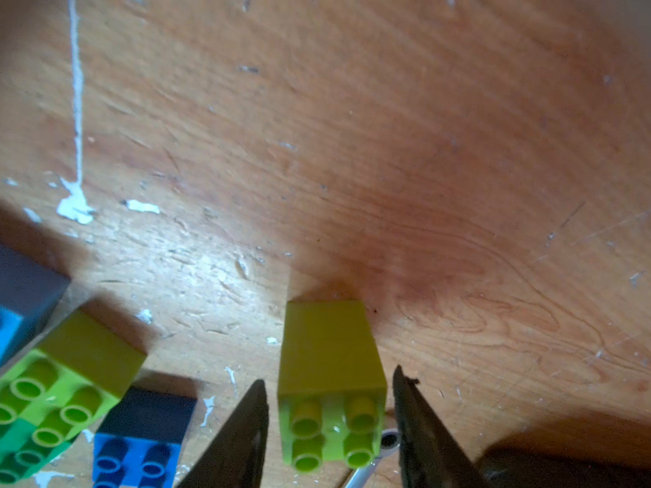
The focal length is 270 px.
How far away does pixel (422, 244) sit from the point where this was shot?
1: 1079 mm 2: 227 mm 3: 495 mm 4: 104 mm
4
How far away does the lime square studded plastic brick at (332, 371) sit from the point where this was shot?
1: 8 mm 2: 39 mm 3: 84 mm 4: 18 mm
3
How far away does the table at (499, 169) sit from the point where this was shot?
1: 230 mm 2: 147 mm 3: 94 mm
3
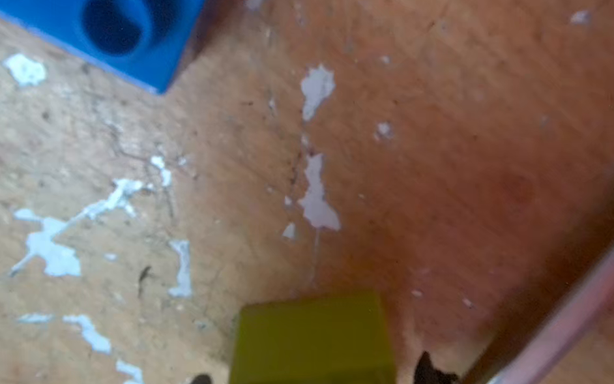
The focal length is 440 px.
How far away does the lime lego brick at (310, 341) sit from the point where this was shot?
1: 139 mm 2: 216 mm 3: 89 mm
3
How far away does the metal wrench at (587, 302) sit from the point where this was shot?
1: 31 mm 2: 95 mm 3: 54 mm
2
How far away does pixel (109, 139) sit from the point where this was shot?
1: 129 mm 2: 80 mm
2
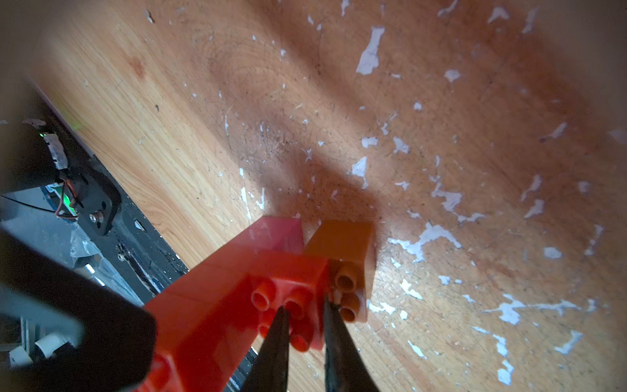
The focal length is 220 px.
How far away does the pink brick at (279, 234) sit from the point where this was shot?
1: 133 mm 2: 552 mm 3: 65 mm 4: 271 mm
1
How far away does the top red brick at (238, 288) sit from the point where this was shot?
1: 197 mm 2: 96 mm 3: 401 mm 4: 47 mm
2
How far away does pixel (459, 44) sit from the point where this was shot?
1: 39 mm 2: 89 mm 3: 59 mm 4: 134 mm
2
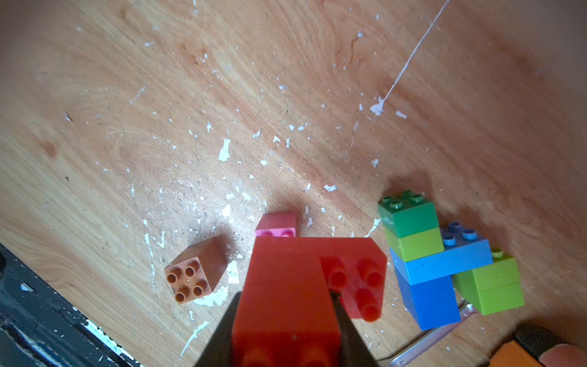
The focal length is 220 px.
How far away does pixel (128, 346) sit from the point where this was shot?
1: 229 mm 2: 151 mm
1
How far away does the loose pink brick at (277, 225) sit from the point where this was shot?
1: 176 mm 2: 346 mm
1
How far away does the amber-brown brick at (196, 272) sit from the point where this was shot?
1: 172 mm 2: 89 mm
1
